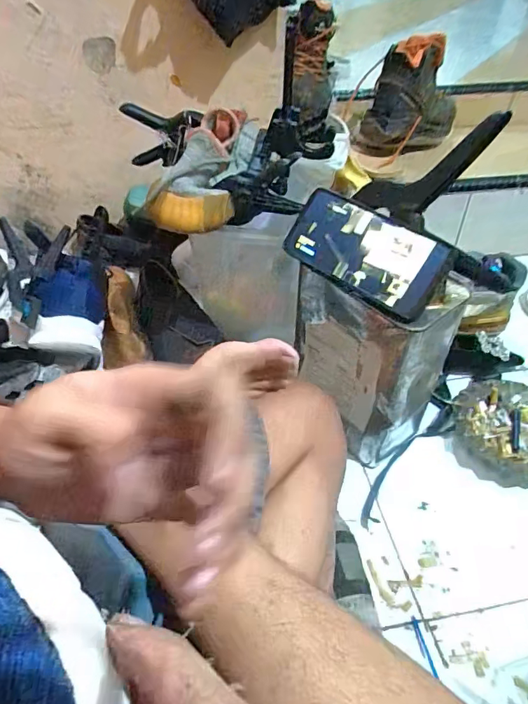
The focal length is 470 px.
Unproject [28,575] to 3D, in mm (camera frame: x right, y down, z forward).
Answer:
(-61, 58, 122)

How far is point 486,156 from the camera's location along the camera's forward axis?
3.449ft

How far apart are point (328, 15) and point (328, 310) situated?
743 mm

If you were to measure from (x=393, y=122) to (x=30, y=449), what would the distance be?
2.839ft

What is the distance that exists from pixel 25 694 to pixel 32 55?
85.6 centimetres

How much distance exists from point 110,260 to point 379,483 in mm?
603

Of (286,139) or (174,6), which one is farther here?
(174,6)

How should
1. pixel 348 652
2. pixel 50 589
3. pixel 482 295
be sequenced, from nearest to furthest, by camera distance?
pixel 50 589, pixel 348 652, pixel 482 295

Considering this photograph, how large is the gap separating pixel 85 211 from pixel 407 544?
769 mm

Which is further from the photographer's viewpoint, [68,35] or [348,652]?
[68,35]

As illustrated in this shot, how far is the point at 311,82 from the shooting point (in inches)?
34.40

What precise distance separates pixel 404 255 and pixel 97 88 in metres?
0.599

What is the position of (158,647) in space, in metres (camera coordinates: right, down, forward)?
(-0.026, 0.074, 0.117)

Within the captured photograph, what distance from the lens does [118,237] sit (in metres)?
0.857

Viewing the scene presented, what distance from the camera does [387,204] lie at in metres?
0.480

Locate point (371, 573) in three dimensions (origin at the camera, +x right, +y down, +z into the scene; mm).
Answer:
(114, 236, 499)

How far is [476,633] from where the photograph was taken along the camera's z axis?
0.458m

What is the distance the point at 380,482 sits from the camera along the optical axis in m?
0.575

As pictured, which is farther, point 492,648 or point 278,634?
point 492,648

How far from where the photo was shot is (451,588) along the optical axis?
490 millimetres

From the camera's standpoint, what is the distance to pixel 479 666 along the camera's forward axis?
1.436 feet

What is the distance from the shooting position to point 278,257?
0.696 m

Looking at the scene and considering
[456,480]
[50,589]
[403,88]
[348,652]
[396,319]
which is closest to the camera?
[50,589]
